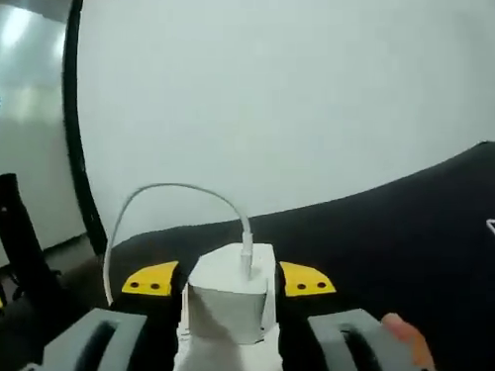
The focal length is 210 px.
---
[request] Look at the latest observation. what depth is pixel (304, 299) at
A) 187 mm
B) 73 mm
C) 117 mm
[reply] B)
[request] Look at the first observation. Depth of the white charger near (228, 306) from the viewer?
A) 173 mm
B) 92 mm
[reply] B)
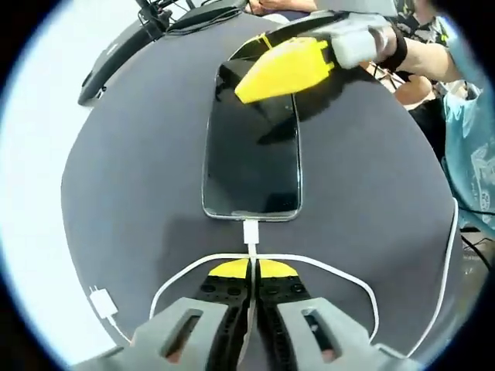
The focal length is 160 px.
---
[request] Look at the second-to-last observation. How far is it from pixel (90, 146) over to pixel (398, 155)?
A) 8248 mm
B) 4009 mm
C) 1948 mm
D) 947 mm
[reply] D)
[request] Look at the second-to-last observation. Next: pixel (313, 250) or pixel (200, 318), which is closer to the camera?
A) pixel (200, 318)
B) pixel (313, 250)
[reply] A)
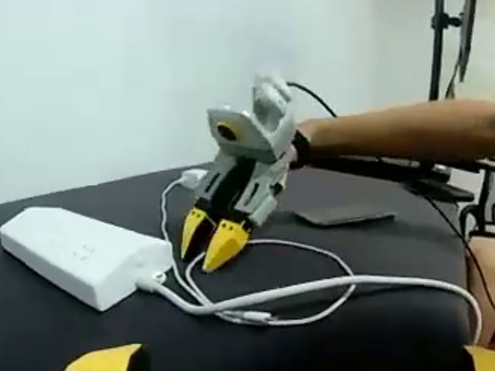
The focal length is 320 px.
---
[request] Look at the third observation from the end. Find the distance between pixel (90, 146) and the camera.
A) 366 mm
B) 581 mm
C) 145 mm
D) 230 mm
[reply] B)
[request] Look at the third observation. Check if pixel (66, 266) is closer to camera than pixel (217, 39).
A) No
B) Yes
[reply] B)
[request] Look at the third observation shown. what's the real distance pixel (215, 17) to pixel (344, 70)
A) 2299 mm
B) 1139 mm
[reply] B)
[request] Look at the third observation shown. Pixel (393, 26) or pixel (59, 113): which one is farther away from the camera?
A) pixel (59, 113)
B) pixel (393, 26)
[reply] B)
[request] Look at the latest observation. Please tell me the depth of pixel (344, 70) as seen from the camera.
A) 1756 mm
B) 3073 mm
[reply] A)
